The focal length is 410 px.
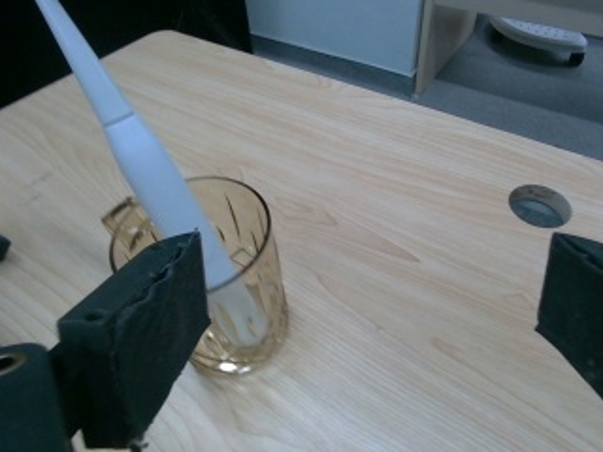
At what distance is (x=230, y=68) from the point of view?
506mm

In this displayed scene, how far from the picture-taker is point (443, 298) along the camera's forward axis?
0.901ft

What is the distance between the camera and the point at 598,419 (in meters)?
0.215

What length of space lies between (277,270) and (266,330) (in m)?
0.037

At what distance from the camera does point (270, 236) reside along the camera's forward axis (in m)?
0.197

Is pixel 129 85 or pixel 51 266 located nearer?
pixel 51 266

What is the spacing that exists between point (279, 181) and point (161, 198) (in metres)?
0.182

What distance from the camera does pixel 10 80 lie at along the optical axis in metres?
1.276

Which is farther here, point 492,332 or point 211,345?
point 492,332

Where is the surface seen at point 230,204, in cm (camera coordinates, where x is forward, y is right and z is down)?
(23.8, -4.0, -1.2)

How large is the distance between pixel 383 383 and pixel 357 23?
4.744ft

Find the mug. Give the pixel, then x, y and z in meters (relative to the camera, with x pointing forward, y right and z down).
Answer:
(240, 274), at (0.182, -0.026, 0.021)

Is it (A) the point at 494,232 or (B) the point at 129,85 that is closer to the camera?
(A) the point at 494,232

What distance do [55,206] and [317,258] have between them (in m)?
0.235

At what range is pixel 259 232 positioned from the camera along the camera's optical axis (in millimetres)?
242

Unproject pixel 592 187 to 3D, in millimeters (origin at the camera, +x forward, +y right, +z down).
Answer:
(327, 249, -33)

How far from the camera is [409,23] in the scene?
51.93 inches

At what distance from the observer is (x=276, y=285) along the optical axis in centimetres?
22.1
